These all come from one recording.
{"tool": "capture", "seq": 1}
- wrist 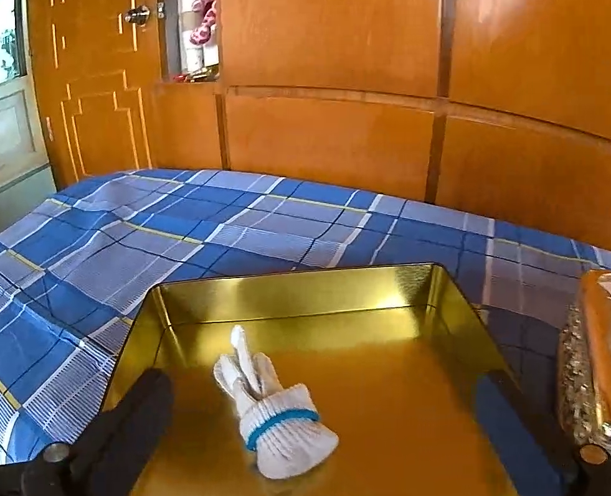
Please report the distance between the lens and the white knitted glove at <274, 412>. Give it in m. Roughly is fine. 0.22
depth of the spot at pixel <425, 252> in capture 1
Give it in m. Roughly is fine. 0.45
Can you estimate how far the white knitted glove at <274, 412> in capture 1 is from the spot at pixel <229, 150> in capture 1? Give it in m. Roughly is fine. 0.58
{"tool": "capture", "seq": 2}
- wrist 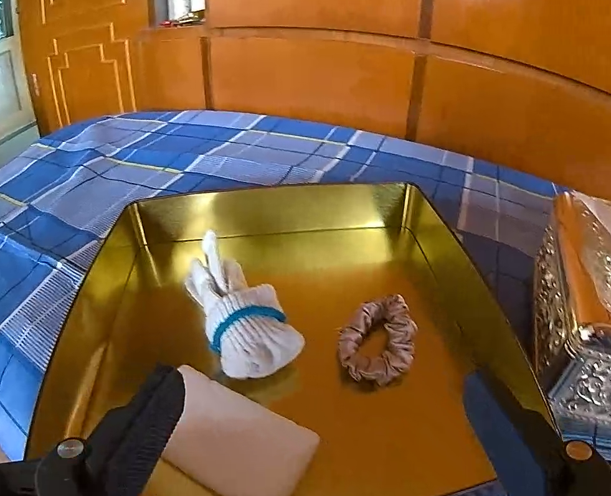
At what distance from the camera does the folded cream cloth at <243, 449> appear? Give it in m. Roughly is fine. 0.18
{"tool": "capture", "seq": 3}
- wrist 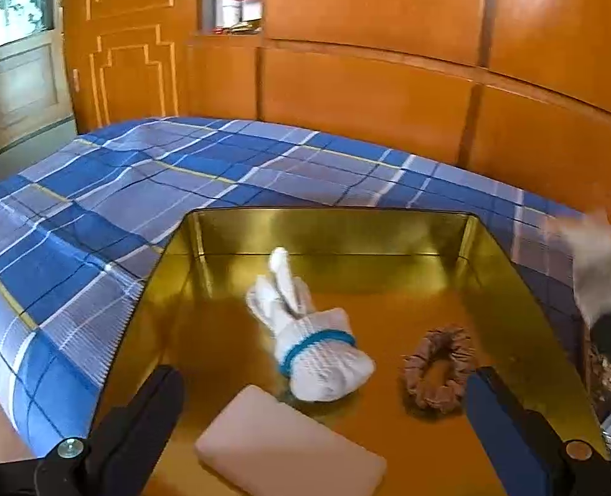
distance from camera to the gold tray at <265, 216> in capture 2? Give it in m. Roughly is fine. 0.36
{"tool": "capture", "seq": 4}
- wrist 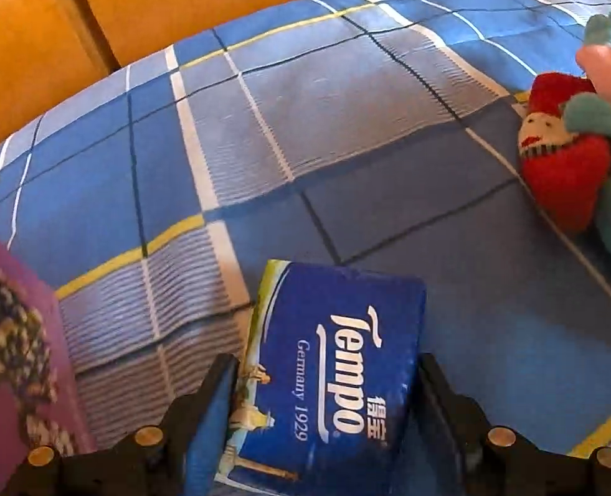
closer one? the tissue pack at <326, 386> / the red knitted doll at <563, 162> tissue pack
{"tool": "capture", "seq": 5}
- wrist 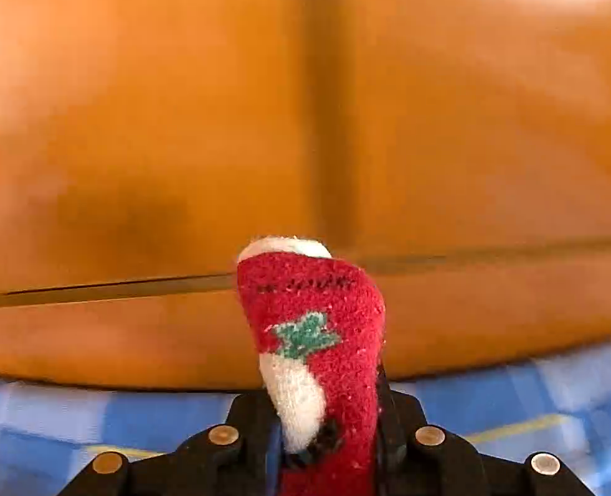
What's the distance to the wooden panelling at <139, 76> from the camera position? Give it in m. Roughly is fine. 0.19
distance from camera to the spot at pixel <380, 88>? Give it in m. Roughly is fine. 0.20
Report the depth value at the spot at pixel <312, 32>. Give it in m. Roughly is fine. 0.18
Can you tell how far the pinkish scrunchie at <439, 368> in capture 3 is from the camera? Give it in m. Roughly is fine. 0.25
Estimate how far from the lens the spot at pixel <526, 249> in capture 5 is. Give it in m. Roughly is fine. 0.28
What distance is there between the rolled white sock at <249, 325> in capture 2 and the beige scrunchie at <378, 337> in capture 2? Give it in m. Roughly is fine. 0.10
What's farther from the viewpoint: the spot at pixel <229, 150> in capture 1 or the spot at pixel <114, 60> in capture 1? spot at pixel <114, 60> in capture 1
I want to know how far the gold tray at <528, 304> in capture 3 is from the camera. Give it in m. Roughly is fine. 0.25
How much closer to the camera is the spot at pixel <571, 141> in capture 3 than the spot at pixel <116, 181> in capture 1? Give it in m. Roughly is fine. 0.26
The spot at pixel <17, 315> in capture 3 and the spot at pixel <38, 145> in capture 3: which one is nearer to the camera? spot at pixel <17, 315> in capture 3
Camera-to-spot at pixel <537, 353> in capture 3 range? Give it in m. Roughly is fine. 0.23
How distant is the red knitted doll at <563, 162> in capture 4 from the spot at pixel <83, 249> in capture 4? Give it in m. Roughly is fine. 0.22
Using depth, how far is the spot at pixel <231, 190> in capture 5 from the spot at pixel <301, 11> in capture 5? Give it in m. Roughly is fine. 0.12
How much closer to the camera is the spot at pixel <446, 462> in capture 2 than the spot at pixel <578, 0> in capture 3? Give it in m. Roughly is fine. 0.15
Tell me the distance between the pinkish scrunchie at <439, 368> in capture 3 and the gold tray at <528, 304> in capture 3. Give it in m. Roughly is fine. 0.08
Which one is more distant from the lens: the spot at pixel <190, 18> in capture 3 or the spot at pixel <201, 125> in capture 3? spot at pixel <190, 18> in capture 3
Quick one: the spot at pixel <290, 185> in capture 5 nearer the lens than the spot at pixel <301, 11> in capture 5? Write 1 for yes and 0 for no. 0
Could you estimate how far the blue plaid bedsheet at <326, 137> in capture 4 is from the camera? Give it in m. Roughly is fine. 0.19
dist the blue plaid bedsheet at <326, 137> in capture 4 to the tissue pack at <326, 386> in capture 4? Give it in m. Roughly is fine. 0.13
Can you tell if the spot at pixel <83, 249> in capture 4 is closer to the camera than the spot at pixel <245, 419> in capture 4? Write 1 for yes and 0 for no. 0
